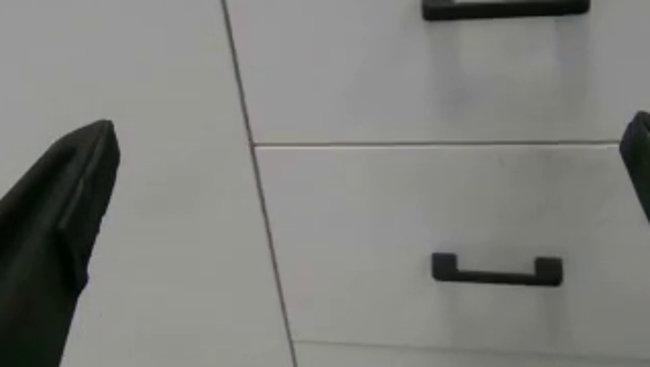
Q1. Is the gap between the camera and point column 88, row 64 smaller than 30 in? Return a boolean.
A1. true

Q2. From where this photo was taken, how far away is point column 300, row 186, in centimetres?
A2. Along the camera's viewing axis, point column 300, row 186 is 50.7 cm out.

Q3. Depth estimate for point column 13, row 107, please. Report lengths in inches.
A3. From the viewpoint of this photo, point column 13, row 107 is 20.1 in away.

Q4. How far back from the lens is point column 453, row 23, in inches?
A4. Relative to the camera, point column 453, row 23 sits at a depth of 16.6 in.

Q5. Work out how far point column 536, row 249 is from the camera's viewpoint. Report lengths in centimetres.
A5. In this image, the depth of point column 536, row 249 is roughly 50.5 cm.

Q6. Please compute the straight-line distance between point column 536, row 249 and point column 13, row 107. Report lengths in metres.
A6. Taking depth into account, point column 536, row 249 and point column 13, row 107 are 0.416 m apart.

